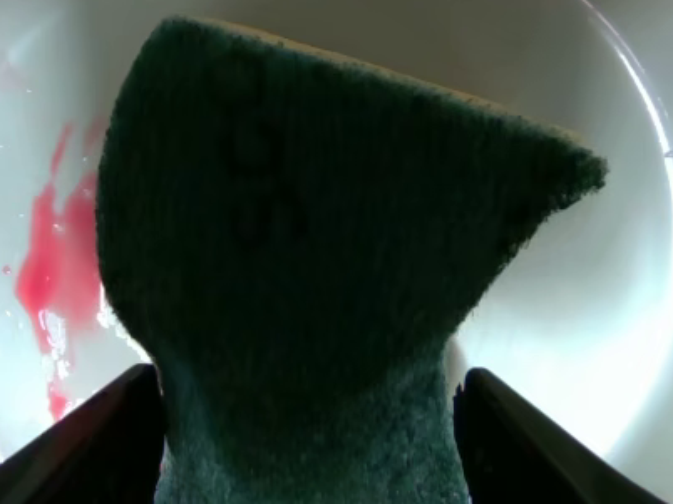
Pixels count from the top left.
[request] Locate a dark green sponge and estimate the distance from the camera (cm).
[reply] (307, 238), 7.7 cm
